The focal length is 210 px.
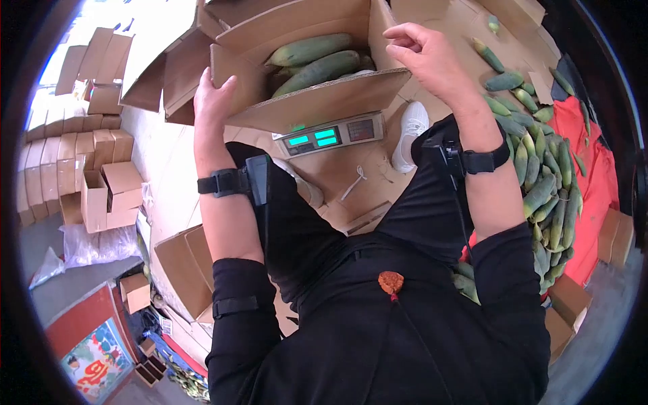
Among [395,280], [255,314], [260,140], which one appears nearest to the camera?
[255,314]

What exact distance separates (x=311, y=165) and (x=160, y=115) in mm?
1010

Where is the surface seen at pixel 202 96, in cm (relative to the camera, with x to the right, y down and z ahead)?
(-19.1, -15.4, 22.8)

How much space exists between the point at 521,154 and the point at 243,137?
3.412 feet

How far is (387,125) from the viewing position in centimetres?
64.2

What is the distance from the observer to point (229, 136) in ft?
2.211

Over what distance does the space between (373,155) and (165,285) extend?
5.443 ft

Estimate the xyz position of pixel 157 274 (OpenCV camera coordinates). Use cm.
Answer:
(-134.6, 54.6, 108.0)

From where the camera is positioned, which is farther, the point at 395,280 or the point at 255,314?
the point at 395,280

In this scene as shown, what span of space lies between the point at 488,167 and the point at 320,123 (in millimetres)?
486

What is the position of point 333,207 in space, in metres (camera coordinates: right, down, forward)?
(-0.002, 0.019, 0.712)

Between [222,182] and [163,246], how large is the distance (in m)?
0.570

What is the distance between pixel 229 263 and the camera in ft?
0.820

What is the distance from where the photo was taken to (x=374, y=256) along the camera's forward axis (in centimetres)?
33.7

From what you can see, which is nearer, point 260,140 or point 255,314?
point 255,314

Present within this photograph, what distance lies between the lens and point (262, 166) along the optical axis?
0.275 meters

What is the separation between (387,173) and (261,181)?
49.1 centimetres

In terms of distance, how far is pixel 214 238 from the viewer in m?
0.252

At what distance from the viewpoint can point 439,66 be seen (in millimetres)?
157

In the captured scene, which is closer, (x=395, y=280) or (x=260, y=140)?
(x=395, y=280)

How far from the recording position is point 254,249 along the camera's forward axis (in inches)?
10.87

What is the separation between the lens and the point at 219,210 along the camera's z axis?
0.250m

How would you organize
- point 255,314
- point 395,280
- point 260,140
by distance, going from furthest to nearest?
point 260,140 > point 395,280 > point 255,314
